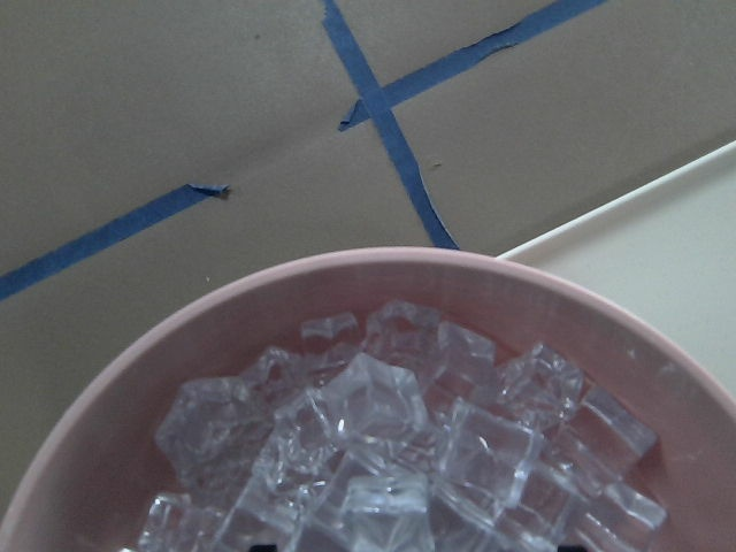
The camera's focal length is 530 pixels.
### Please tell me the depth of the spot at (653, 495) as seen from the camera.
16.5 centimetres.

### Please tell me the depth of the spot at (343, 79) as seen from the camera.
23.9 centimetres.

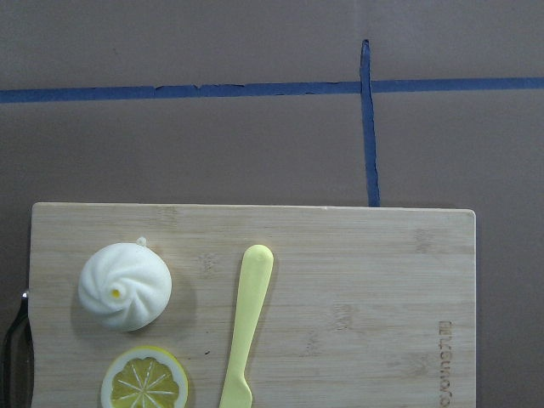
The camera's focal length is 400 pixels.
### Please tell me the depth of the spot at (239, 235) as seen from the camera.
29.4 centimetres.

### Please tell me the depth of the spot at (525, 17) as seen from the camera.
33.7 centimetres.

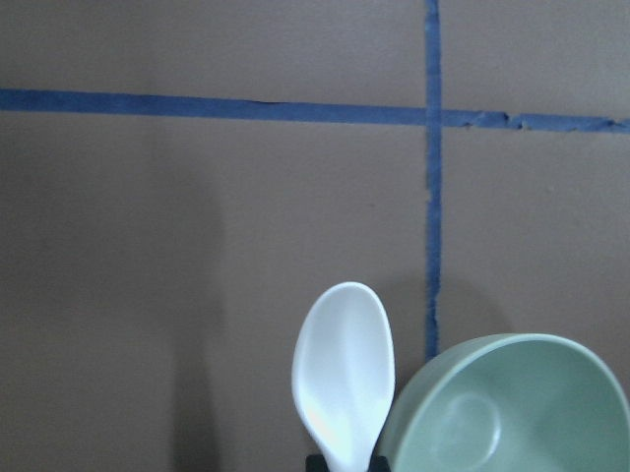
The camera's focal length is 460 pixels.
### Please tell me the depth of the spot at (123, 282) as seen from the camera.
21.5 centimetres.

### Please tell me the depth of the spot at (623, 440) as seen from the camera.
22.7 centimetres.

